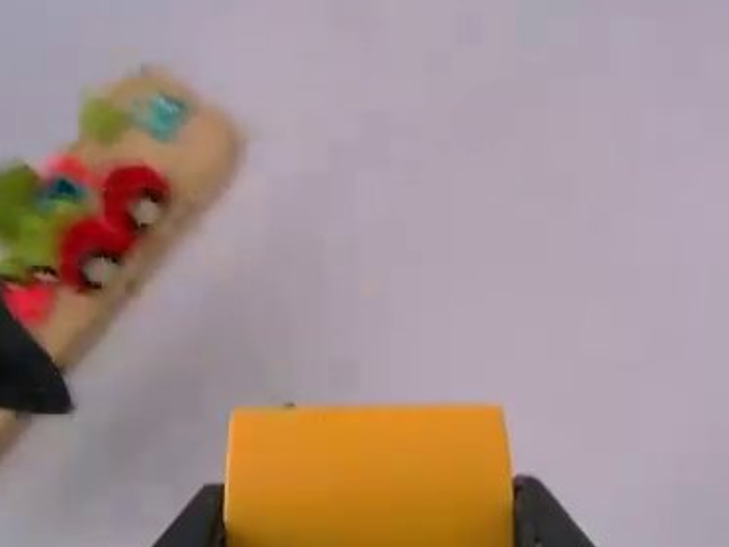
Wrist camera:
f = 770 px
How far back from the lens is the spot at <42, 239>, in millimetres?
around 553 millimetres
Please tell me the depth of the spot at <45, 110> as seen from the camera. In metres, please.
around 0.788 metres
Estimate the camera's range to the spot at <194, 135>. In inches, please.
around 21.5 inches
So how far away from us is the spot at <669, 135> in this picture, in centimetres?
around 28.3 centimetres
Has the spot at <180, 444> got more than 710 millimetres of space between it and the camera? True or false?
false
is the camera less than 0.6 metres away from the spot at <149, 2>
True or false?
false
